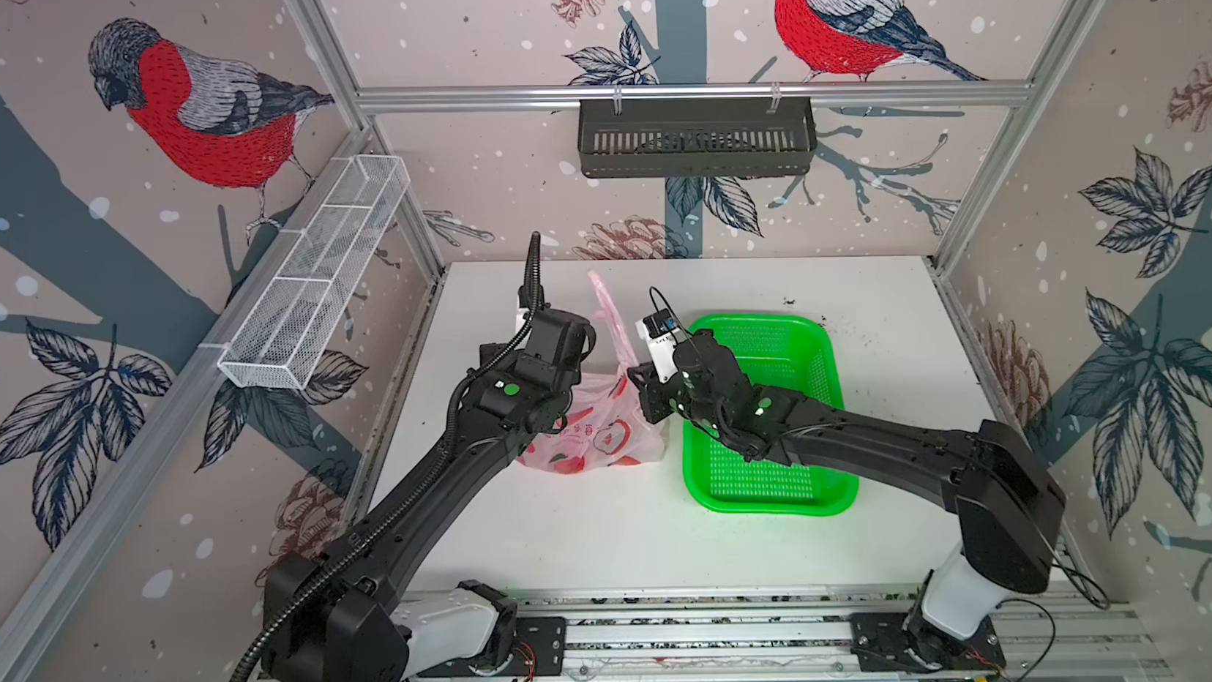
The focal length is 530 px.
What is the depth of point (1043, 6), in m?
0.87
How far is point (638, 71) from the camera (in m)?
0.97
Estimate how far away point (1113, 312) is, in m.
0.79
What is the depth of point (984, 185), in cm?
111.2
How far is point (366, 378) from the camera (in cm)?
101.9
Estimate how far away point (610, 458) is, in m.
0.88
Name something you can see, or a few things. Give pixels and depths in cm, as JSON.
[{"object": "white wire mesh shelf", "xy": [314, 268], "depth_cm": 81.0}]
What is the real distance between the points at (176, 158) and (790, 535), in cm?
97.7
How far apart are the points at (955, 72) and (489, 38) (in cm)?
82.8
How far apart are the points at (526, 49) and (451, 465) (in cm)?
74.8
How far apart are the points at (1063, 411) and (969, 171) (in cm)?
50.6
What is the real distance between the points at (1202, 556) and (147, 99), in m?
1.37
